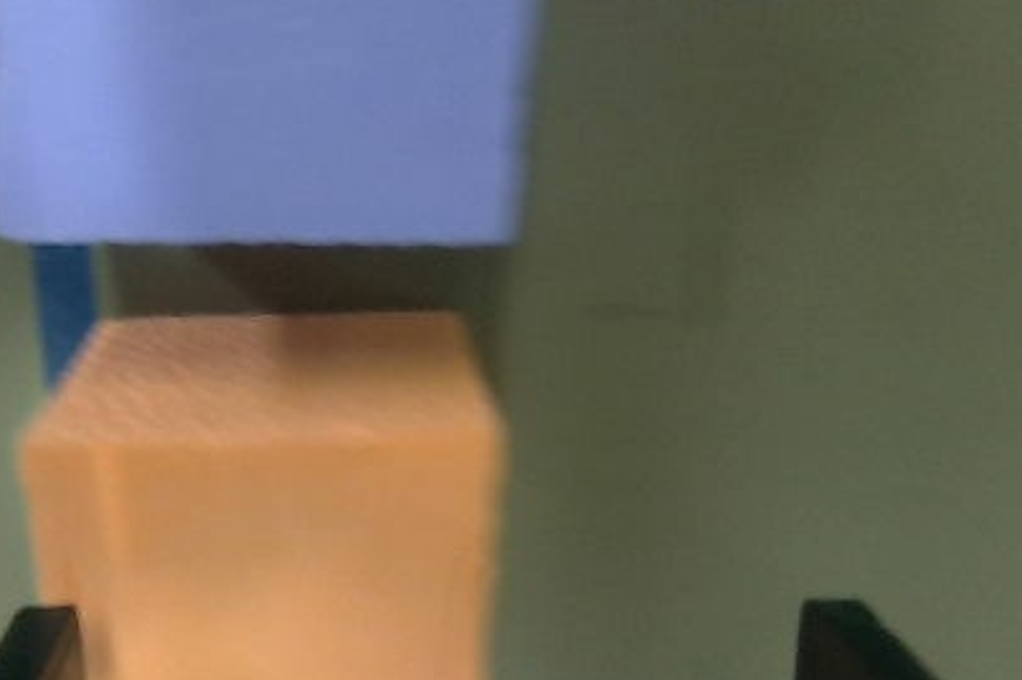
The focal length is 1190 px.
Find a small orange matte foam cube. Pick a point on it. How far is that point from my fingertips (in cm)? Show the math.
Where the fingertips would meet: at (438, 632), depth ≈ 15.9 cm
Small orange matte foam cube: at (262, 488), depth ≈ 15.1 cm
Ahead = object depth - fingertip depth = 15.1 - 15.9 = -0.8 cm
Right of the fingertips ≈ -2.3 cm
Down from the fingertips ≈ -2.0 cm
Total distance = √(ahead² + right² + down²) = √((-0.8)² + (-2.3)² + (-2.0)²) = 3.2 cm
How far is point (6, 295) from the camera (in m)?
0.192
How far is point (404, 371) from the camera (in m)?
0.170
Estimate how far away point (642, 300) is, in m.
0.193
